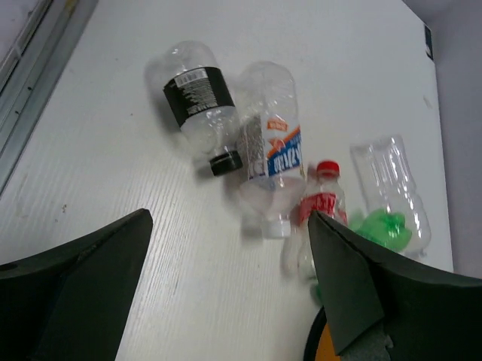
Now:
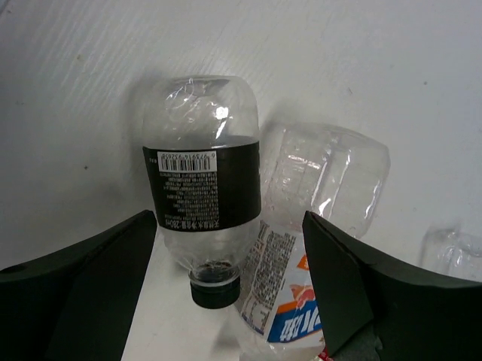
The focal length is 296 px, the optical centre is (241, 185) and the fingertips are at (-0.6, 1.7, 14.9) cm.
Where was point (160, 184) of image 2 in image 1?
[180, 95]
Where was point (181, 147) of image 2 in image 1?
[186, 70]
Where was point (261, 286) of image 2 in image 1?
[253, 152]
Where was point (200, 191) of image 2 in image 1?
[202, 88]
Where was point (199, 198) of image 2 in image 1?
[203, 92]
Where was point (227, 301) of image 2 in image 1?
[236, 165]
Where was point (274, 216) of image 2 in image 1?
[245, 117]
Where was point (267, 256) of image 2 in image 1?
[249, 137]
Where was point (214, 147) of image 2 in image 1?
[201, 67]
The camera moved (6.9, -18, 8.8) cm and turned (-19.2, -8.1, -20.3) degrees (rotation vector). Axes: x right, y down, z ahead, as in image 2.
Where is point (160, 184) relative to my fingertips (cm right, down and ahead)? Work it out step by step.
In image 1: (180, 95)
Lens distortion: small
Corrected for the turn = (180, 95) rotated by (19.2, 8.1, 20.3) degrees = (275, -39)
Shift in y = -39 - 184 = -223 px
Pixels from centre = -39 - 185 = -224 px
Depth = (focal length · move down - pixels from centre · move ahead) / shift = (296 · (-18) - (-224) · 8.8) / (-223) = (-5328 - (-1971.2)) / (-223) = -3356.8 / (-223) = 15.1 cm
Right of the camera = (x - centre x) · depth / focal length = (160 - 241) · 15.1 / 296 = -4.1 cm
Down from the camera = (y - centre y) · depth / focal length = (184 - 185) · 15.1 / 296 = -0.1 cm
From the fingertips = (right, down, depth) - fingertips = (-4.1, -0.1, 15.1) - (-0.6, 1.7, 14.9) = (-3.5, -1.8, 0.2) cm
Is that point where the fingertips would close? maybe
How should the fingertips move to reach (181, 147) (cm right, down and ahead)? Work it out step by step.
In image 1: (186, 70)
Lens distortion: small
Corrected for the turn = (186, 70) rotated by (19.2, 8.1, 20.3) degrees = (293, -72)
Shift in y = -72 - 147 = -219 px
Pixels from centre = -72 - 185 = -257 px
Depth = (focal length · move down - pixels from centre · move ahead) / shift = (296 · (-18) - (-257) · 8.8) / (-219) = (-5328 - (-2261.6)) / (-219) = -3066.4 / (-219) = 14.0 cm
Right of the camera = (x - centre x) · depth / focal length = (181 - 241) · 14.0 / 296 = -2.8 cm
Down from the camera = (y - centre y) · depth / focal length = (147 - 185) · 14.0 / 296 = -1.8 cm
From the fingertips = (right, down, depth) - fingertips = (-2.8, -1.8, 14.0) - (-0.6, 1.7, 14.9) = (-2.2, -3.5, -0.9) cm
Is that point where the fingertips would close? no
